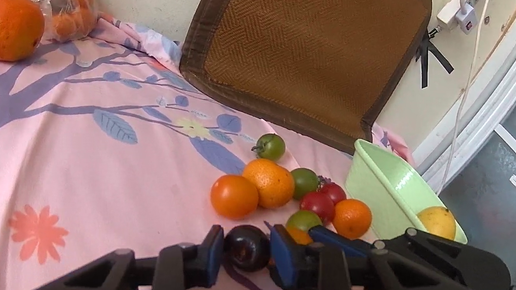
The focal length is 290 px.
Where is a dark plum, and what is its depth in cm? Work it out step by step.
Position in the image: (246, 248)
Edges: (246, 225), (246, 272)
Span in pixels = 272 − 225 = 47 px
True span ≈ 2.5 cm
Depth = focal length × true span ÷ span in pixels = 290 × 2.5 ÷ 47 = 15.4 cm
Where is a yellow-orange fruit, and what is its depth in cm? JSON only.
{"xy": [436, 222], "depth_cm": 29.6}
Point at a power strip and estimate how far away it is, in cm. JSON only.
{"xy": [449, 13], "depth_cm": 39.1}
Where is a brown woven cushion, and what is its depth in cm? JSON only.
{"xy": [306, 26], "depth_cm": 39.1}
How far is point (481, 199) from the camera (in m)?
0.524
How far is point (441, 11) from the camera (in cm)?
40.4
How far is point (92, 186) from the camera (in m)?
0.151
